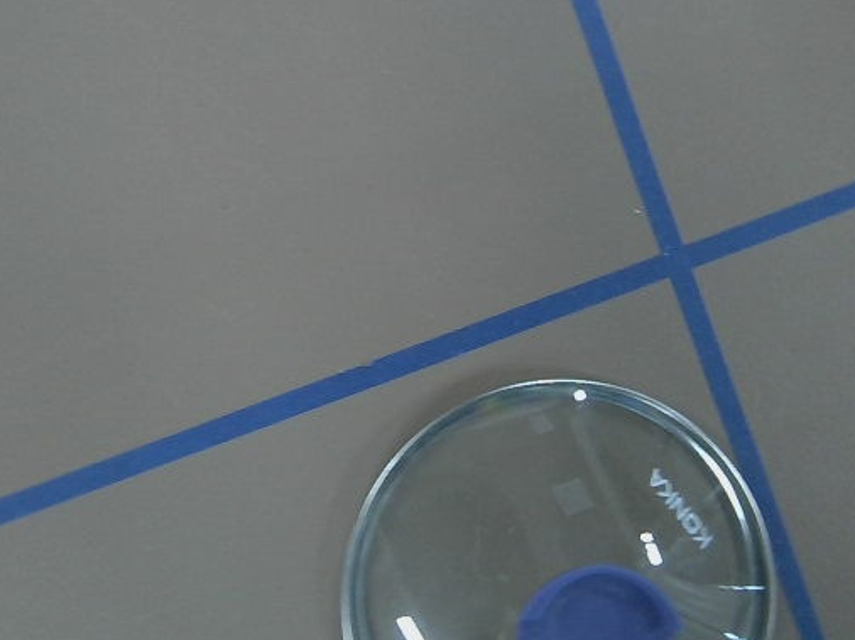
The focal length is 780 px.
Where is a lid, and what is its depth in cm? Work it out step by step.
Pixel: (563, 514)
Edge pixels: (360, 515), (759, 515)
Size in pixels = 759 − 360 = 399 px
Real size ≈ 16.4 cm
Depth = focal length × real size / size in pixels = 780 × 16.4 / 399 = 32.1 cm
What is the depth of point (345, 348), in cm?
31.4
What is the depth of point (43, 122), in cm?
30.5
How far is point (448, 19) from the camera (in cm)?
31.5
